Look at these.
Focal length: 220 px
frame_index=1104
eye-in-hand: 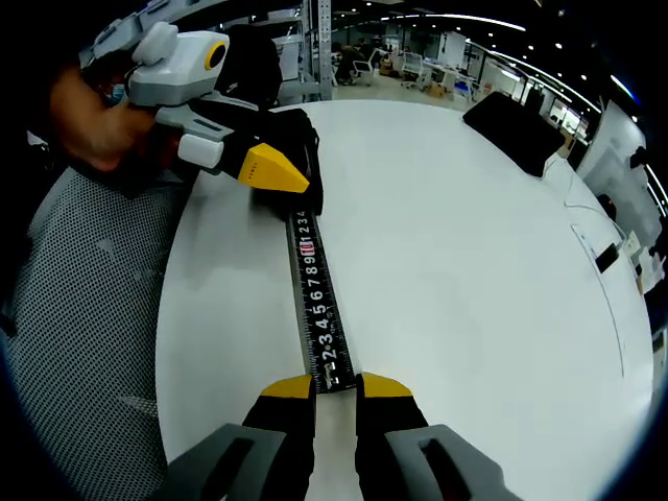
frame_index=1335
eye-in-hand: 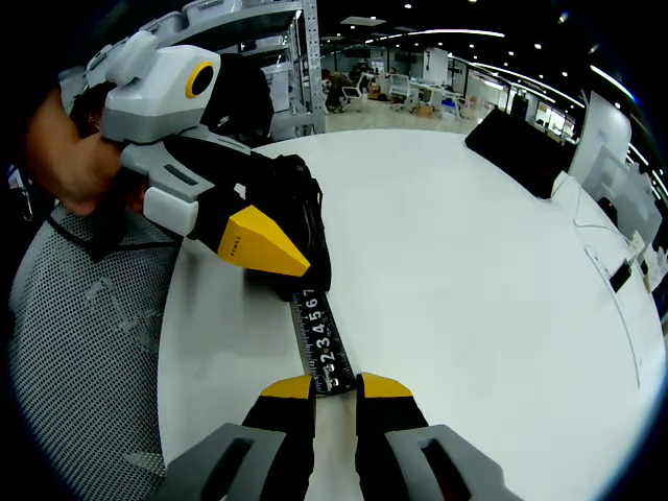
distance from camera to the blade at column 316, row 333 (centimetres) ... 13
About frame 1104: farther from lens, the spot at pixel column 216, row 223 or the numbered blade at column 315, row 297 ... spot at pixel column 216, row 223
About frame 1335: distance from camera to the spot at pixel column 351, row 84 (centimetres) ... 315
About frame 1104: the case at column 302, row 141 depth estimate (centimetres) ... 17
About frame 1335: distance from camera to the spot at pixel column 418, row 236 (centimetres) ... 20
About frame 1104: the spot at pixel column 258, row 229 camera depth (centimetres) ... 18
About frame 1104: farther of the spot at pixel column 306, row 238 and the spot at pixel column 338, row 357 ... spot at pixel column 306, row 238
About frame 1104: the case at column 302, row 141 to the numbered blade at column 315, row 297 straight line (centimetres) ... 13
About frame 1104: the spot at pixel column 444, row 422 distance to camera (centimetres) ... 10
